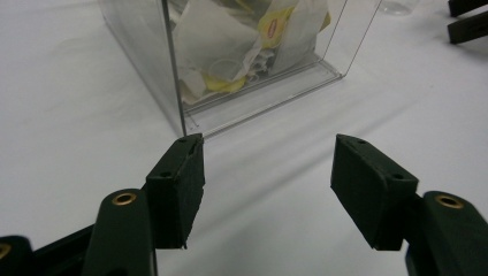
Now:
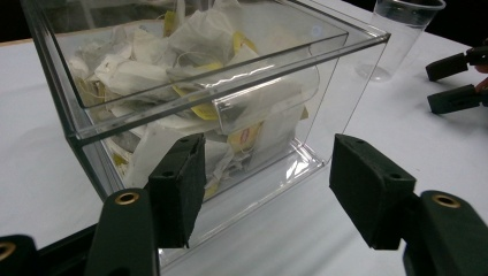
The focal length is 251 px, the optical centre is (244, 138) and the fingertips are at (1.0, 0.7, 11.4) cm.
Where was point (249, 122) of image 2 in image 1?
[278, 11]
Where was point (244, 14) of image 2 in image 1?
out of view
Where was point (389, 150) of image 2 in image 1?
[404, 71]
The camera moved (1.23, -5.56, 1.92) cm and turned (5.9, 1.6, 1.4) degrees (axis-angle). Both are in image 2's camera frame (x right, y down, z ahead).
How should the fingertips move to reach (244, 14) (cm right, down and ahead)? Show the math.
In image 1: out of view, so can't triangulate
Estimated depth ~ 21.6 cm
Right of the camera = (x - centre x) * depth / focal length = (244 - 244) * 21.6 / 251 = 0.0 cm
Down from the camera = (y - centre y) * depth / focal length = (14 - 138) * 21.6 / 251 = -10.7 cm
Offset = (right, down, depth) - fingertips = (0.0, -10.7, 21.6) - (1.0, 0.7, 11.4) = (-1.0, -11.4, 10.2) cm
Would closing now pinch that exact spot? no
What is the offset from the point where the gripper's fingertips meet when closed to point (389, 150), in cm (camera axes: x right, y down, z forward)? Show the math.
In image 1: (404, 71)
Lens distortion: small
Corrected for the turn = (404, 71) rotated by (-5.9, -1.6, -1.4) degrees = (390, 95)
Parallax in y = 95 - 150 = -55 px
Pixels from centre = 95 - 138 = -43 px
Depth = (focal length * move down - pixels from centre * move ahead) / parallax = (251 * (-5.56) - (-43) * 1.92) / (-55) = (-1395.56 - (-82.56)) / (-55) = -1313 / (-55) = 23.9 cm
Right of the camera = (x - centre x) * depth / focal length = (389 - 244) * 23.9 / 251 = 13.8 cm
Down from the camera = (y - centre y) * depth / focal length = (150 - 138) * 23.9 / 251 = 1.1 cm
Offset = (right, down, depth) - fingertips = (13.8, 1.1, 23.9) - (1.0, 0.7, 11.4) = (12.8, 0.4, 12.5) cm
Would closing now pinch that exact spot? no
